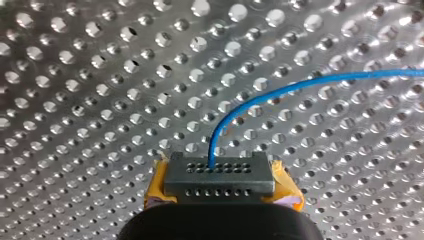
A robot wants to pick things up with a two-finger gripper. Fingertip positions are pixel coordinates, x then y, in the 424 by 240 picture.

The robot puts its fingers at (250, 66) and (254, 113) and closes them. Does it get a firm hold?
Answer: Yes

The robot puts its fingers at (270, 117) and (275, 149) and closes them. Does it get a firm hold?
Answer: No

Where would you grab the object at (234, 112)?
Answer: [[277, 65], [280, 105]]

